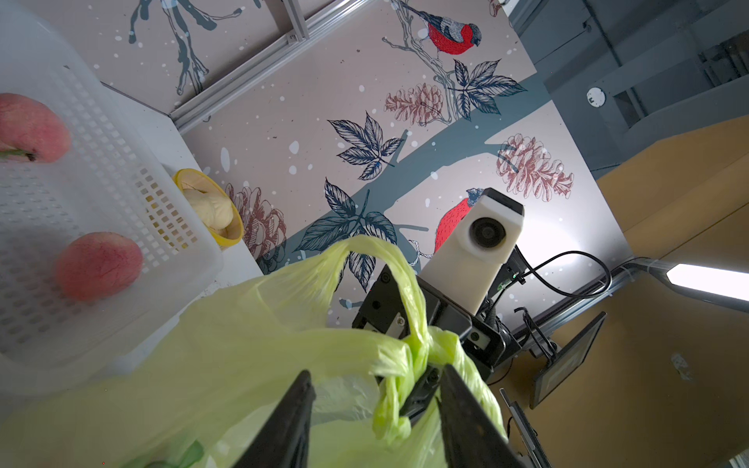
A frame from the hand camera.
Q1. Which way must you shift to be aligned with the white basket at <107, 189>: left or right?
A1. left

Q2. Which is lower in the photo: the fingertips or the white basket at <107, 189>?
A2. the fingertips

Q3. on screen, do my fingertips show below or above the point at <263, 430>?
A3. above

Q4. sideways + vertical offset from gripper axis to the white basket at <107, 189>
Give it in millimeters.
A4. left by 347, down by 24

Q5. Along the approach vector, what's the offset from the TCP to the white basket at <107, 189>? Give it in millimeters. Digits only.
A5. 267

